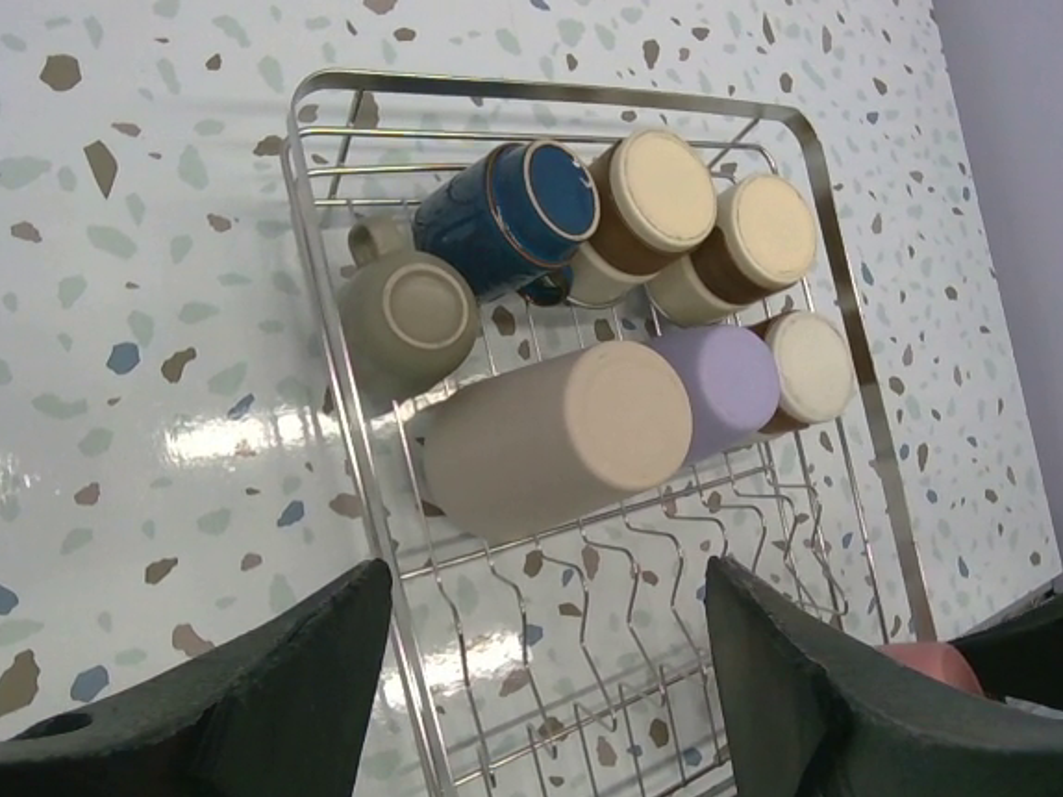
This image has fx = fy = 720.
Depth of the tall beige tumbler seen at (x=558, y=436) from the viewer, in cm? Approximately 27.1 centimetres
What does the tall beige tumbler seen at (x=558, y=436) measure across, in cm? Approximately 6.7 centimetres
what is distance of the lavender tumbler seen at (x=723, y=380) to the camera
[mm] Approximately 338 millimetres
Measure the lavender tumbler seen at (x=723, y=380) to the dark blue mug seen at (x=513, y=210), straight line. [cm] Approximately 12.4 centimetres
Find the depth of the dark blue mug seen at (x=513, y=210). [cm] Approximately 32.7 centimetres
